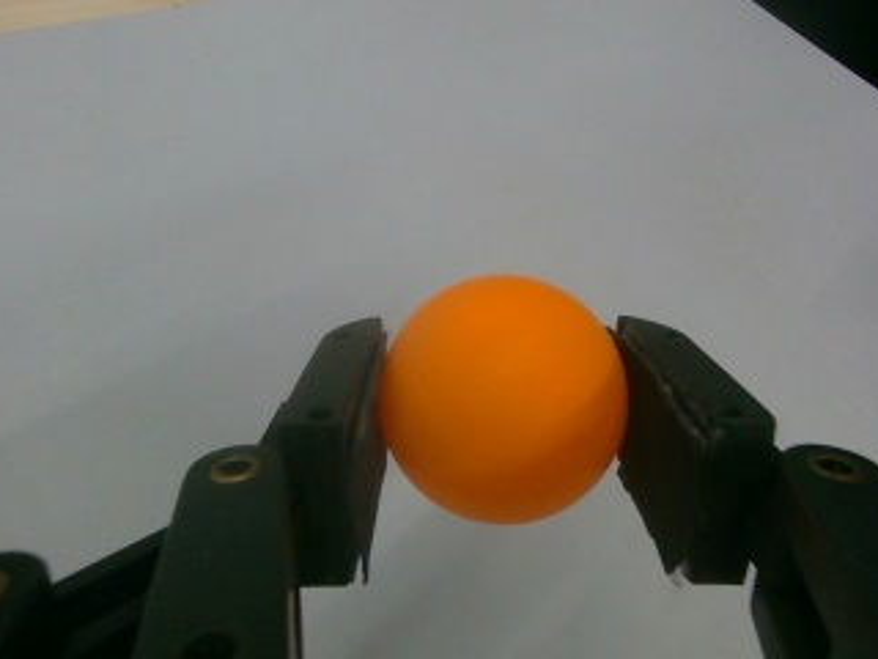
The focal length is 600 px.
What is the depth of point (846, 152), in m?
0.361
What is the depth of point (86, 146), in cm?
21.7
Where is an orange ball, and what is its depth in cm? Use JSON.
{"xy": [503, 383], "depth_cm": 7.0}
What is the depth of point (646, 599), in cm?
17.9
